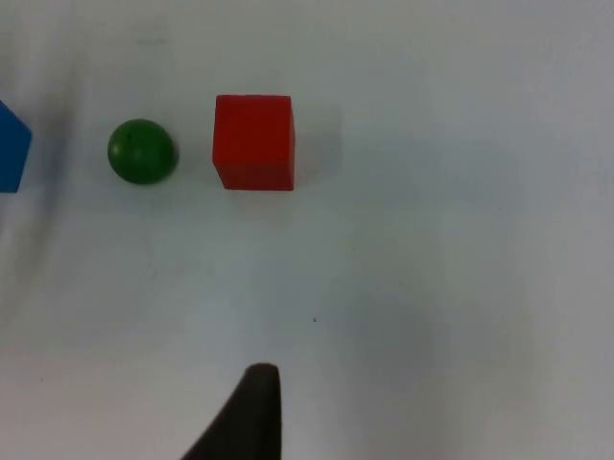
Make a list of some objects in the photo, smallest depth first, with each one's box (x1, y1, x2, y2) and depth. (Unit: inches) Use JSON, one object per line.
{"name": "red cube", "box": [213, 95, 295, 191], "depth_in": 14.2}
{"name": "green ball", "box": [107, 119, 177, 184], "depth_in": 15.0}

